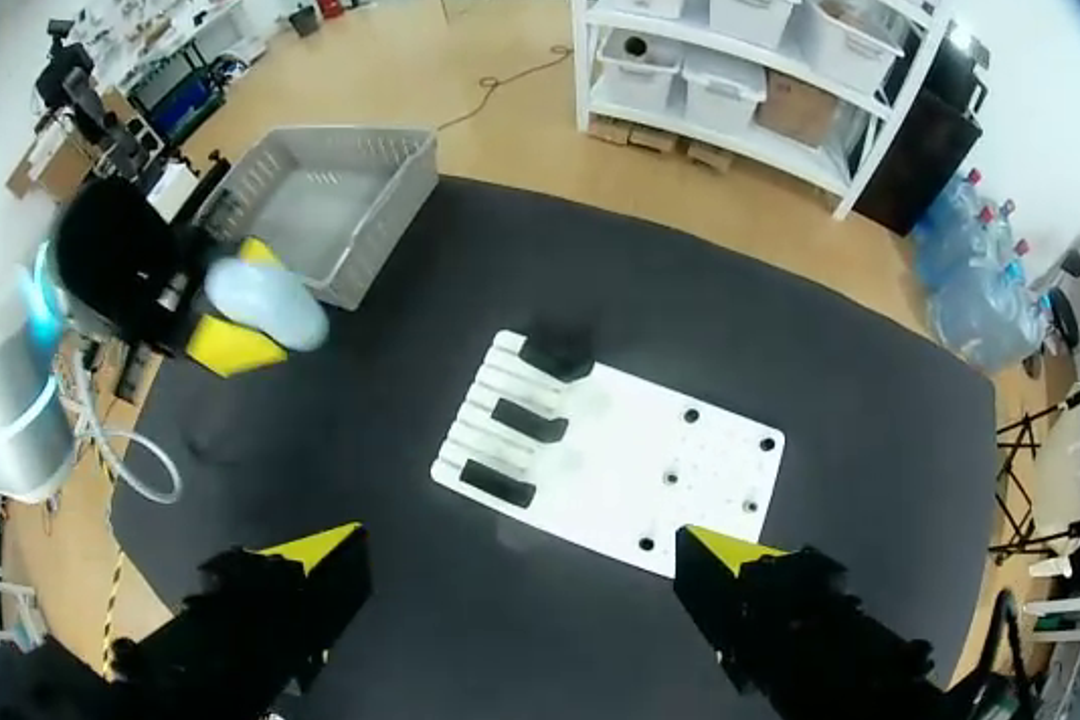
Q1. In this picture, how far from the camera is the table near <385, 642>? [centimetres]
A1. 32.2 centimetres

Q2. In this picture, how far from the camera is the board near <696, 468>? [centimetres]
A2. 35.4 centimetres

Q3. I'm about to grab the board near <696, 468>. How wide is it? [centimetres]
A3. 15.9 centimetres

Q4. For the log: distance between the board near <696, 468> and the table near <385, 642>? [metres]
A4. 0.325 metres

